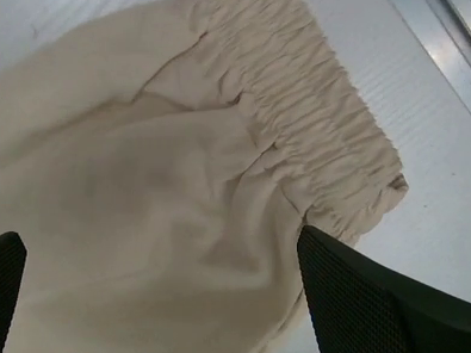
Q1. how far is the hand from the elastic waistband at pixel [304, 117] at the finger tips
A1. 13 cm

